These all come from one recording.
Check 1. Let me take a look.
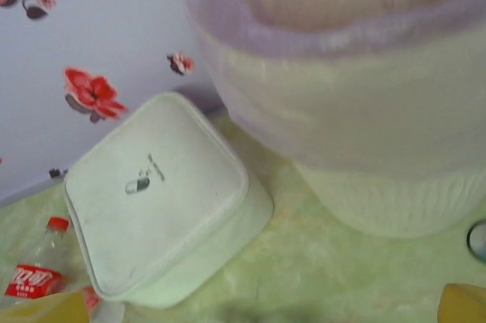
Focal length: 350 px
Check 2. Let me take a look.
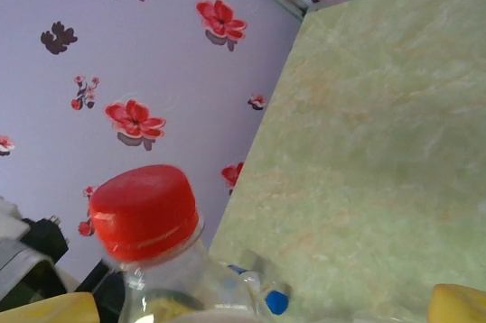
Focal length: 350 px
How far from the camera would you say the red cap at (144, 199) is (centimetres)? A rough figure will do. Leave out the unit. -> 9
